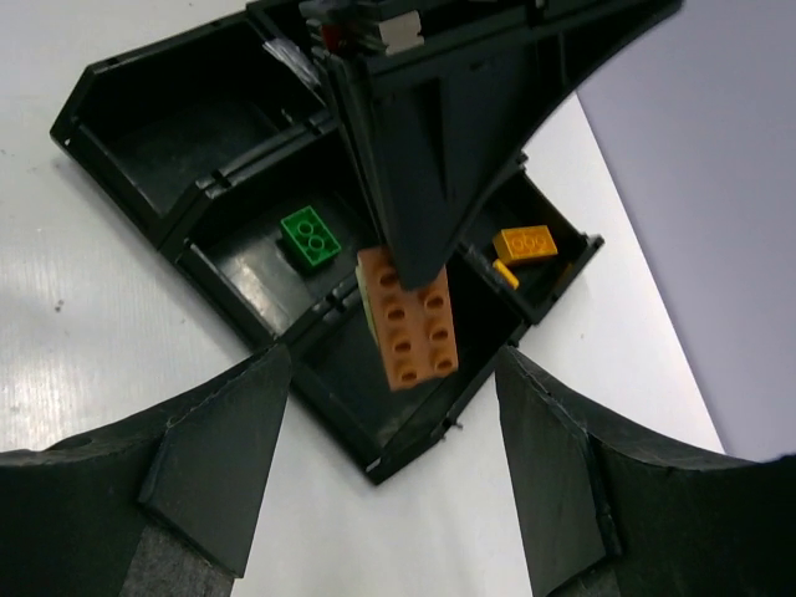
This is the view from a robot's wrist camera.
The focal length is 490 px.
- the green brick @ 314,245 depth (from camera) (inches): 16.7
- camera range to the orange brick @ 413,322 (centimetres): 19.2
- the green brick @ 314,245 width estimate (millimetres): 37
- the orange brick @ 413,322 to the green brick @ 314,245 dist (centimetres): 25.3
